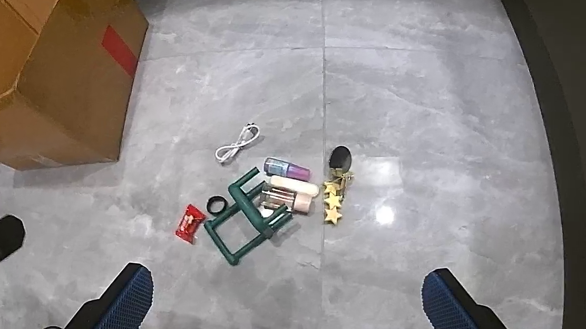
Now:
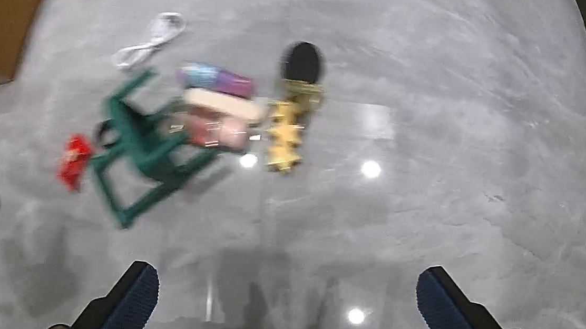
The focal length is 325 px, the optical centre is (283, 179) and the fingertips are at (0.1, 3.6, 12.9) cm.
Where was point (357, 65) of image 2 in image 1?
[371, 155]
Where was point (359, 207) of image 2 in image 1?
[378, 240]
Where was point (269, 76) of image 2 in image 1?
[319, 166]
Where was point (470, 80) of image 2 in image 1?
[442, 155]
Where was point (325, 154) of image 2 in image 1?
[356, 212]
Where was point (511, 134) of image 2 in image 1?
[471, 186]
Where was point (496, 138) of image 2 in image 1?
[461, 190]
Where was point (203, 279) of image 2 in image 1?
[287, 292]
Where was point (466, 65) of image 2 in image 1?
[439, 145]
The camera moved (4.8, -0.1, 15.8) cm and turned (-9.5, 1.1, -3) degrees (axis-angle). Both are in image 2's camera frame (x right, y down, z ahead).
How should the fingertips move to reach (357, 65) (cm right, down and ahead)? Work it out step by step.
Same point in image 1: (371, 155)
Lens distortion: too large to triangulate
Depth by eye ~ 26.0 cm
Right of the camera ~ 6.3 cm
Down from the camera ~ -9.7 cm
From the fingertips = (right, down, depth) - fingertips = (6.3, -9.7, 26.0) - (0.1, 3.6, 12.9) = (6.2, -13.3, 13.1) cm
Between the fingers? no
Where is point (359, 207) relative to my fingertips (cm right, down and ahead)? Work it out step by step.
Same point in image 1: (378, 240)
Lens distortion: too large to triangulate
Depth by eye ~ 23.0 cm
Right of the camera = (x - centre x) * depth / focal length = (359 - 283) * 23.0 / 325 = 5.4 cm
Down from the camera = (y - centre y) * depth / focal length = (207 - 179) * 23.0 / 325 = 2.0 cm
From the fingertips = (right, down, depth) - fingertips = (5.4, 2.0, 23.0) - (0.1, 3.6, 12.9) = (5.3, -1.6, 10.1) cm
Between the fingers? no
